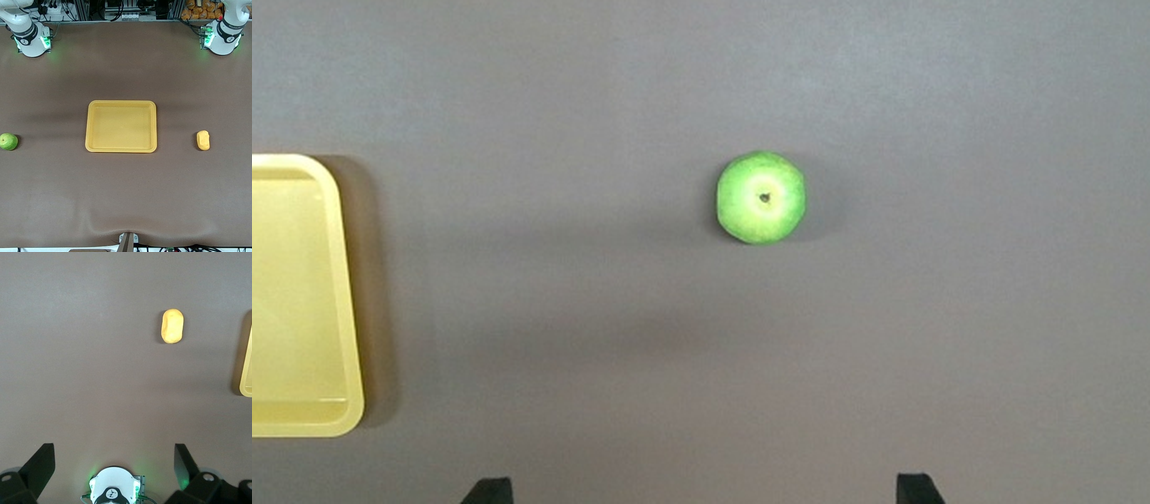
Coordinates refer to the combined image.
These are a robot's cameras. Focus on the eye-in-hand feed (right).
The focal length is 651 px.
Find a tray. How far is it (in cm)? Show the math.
Position in the image: (276, 292)
Endpoints: (287, 155), (287, 436)
Span in pixels = 436 − 155 = 281 px
Physical span ≈ 26.6 cm
Distance from the camera = focal length × physical span ÷ span in pixels = 651 × 26.6 ÷ 281 = 61.6 cm
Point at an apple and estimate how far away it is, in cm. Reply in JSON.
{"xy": [762, 200], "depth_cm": 52.4}
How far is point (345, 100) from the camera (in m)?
0.576
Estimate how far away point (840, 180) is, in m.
0.584
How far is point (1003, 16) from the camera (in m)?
0.556
